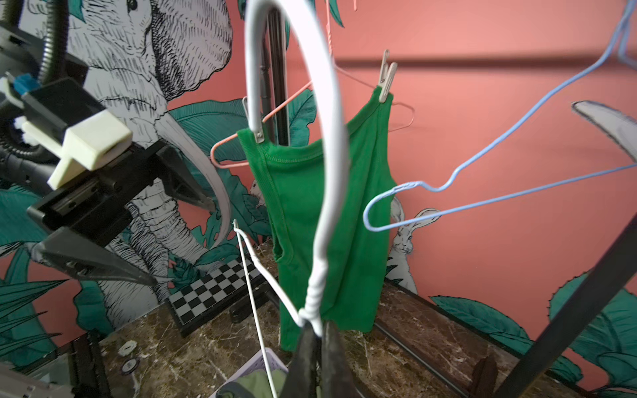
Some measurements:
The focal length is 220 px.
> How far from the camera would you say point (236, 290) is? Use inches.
27.8
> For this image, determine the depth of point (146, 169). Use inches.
9.3
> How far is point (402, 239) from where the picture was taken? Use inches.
28.7
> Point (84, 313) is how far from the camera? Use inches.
23.7
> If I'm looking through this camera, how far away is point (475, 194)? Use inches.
21.8
